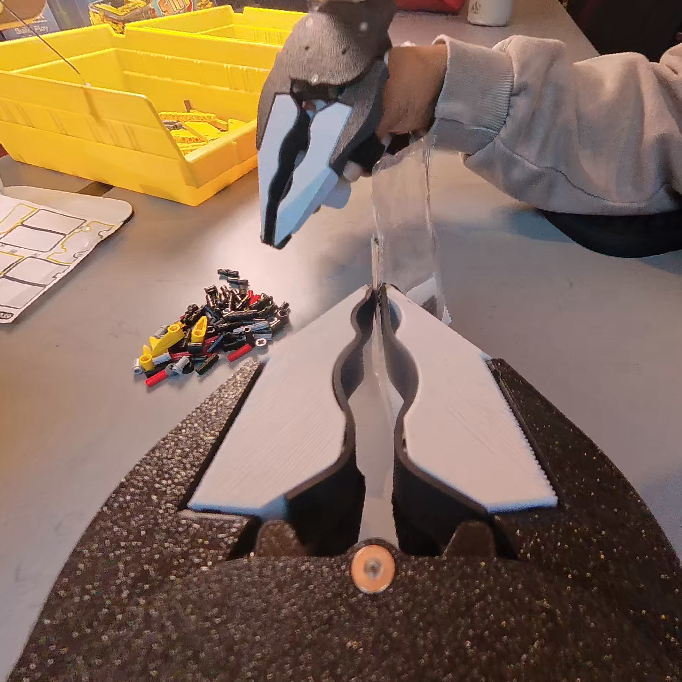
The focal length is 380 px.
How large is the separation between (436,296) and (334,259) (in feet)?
0.55

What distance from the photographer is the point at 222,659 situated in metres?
0.05

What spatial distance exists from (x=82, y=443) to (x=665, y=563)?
25.8 cm

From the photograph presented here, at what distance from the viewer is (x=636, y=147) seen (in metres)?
0.28

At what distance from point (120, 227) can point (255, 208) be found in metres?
0.12

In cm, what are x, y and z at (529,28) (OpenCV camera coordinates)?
(40.2, -66.2, 73.3)

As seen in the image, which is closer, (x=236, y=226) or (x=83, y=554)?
(x=83, y=554)

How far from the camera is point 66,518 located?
0.661ft

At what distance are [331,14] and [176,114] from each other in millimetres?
343

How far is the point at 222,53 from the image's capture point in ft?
1.54

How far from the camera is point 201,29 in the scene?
1.994ft

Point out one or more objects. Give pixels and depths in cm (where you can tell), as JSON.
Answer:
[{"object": "clear plastic bag", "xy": [404, 230]}, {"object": "beige sleeve", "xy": [592, 122], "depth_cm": 28.4}, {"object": "compartmented yellow tray", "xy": [94, 98], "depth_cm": 34.0}]

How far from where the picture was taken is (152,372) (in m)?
0.26

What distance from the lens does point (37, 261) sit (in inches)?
13.12

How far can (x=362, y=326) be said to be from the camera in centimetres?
11.0

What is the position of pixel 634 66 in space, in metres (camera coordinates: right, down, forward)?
(0.242, -0.226, 0.275)
